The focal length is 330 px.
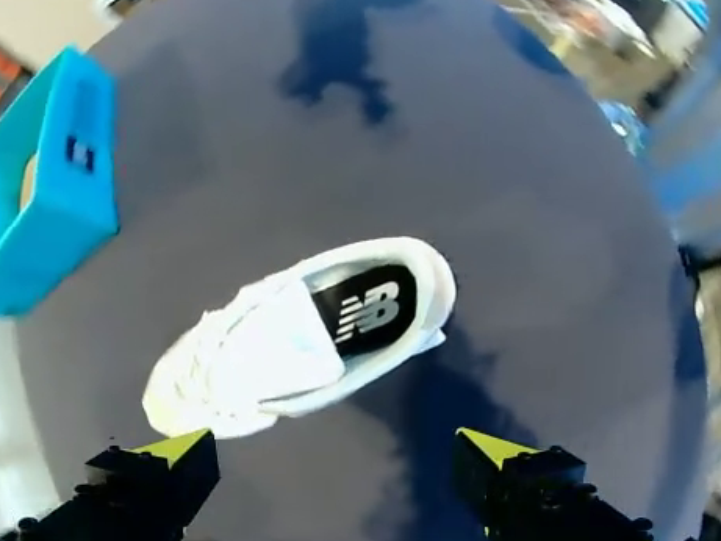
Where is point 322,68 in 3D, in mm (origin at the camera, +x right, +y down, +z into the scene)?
(-41, -255, 357)

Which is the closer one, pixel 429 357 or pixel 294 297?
pixel 294 297

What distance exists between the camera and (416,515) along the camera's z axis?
0.809ft

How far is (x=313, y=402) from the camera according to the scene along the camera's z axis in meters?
0.178

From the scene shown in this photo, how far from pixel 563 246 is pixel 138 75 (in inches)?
26.42

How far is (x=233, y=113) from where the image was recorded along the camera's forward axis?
13.92 inches

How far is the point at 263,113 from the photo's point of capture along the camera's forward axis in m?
0.348

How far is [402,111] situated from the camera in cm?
33.3

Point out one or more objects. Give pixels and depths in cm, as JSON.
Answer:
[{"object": "dark table", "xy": [543, 240], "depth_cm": 29.3}, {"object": "white shoe", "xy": [294, 341], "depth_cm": 19.1}, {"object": "black insole", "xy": [369, 307], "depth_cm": 24.9}]

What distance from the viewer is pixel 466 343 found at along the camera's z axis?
0.279 metres

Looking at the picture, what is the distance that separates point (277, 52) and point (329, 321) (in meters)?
0.372

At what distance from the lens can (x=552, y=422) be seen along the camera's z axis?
25.5cm

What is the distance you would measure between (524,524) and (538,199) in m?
0.317

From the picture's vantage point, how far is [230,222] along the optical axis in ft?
1.054

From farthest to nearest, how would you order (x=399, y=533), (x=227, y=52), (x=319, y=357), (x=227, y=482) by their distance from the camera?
(x=227, y=52), (x=227, y=482), (x=399, y=533), (x=319, y=357)

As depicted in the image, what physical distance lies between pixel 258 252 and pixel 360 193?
114mm

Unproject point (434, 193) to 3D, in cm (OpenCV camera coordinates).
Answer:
(7.1, -7.6, 31.0)

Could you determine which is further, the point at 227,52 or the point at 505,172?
the point at 227,52
